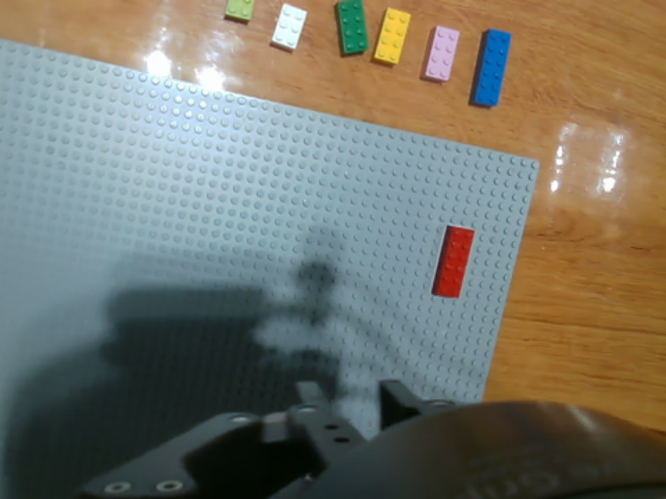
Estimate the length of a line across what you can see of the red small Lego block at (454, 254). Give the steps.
Actual span ≈ 4.7 cm
Edges: (444, 295), (461, 228)
Span in pixels = sqrt((461 - 444)^2 + (295 - 228)^2) = 69 px
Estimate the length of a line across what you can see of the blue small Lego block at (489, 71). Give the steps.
Actual span ≈ 4.8 cm
Edges: (483, 105), (498, 30)
Span in pixels = sqrt((498 - 483)^2 + (105 - 30)^2) = 76 px
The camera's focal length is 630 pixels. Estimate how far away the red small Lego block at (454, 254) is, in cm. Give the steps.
Depth = focal length * actual span / span in pixels = 630 * 4.7 / 69 = 42.9 cm
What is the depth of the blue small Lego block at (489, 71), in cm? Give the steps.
Depth = focal length * actual span / span in pixels = 630 * 4.8 / 76 = 39.8 cm
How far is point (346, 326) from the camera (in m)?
0.432
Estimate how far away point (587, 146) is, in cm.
44.2
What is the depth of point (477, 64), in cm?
42.2
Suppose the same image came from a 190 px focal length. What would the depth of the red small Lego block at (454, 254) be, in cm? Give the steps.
Depth = focal length * actual span / span in pixels = 190 * 4.7 / 69 = 12.9 cm
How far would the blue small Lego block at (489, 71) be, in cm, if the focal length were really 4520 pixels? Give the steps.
Depth = focal length * actual span / span in pixels = 4520 * 4.8 / 76 = 285.5 cm
